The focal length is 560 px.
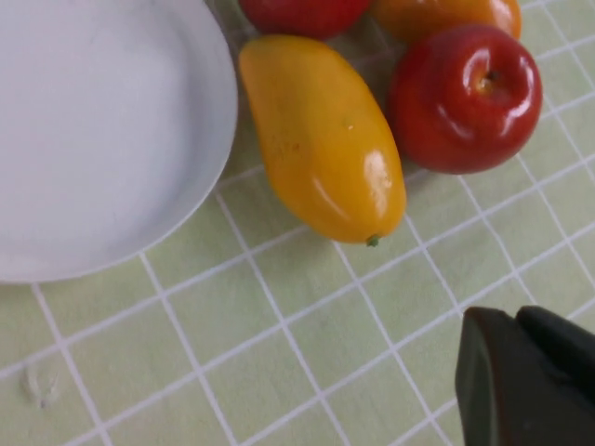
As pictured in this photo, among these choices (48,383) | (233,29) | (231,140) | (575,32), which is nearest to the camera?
(48,383)

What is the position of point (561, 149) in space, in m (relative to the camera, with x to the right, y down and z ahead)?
(0.173, -0.056, 0.369)

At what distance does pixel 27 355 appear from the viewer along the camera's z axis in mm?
247

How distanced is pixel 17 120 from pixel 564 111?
0.33m

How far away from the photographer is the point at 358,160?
0.850 feet

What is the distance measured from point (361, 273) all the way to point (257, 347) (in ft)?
0.23

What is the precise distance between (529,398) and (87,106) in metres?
0.26

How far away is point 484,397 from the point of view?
7.9 centimetres

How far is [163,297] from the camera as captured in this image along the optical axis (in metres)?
0.27

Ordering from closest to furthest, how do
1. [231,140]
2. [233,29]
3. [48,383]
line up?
[48,383] → [231,140] → [233,29]

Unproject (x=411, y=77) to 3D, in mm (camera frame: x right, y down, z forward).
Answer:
(60, -82, 292)

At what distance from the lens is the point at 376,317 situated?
0.988 ft

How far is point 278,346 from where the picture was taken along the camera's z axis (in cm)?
28.1

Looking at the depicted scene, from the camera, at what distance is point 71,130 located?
27.7cm

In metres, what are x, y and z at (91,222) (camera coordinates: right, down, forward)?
(-0.096, -0.006, 0.267)

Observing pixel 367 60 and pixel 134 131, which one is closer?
pixel 134 131

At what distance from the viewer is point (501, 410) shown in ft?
0.24

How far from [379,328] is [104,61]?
0.654 feet

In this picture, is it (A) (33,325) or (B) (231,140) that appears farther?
(B) (231,140)

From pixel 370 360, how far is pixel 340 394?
24 mm

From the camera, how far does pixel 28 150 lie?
10.57 inches

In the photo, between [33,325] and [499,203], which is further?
[499,203]

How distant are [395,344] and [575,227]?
5.86 inches
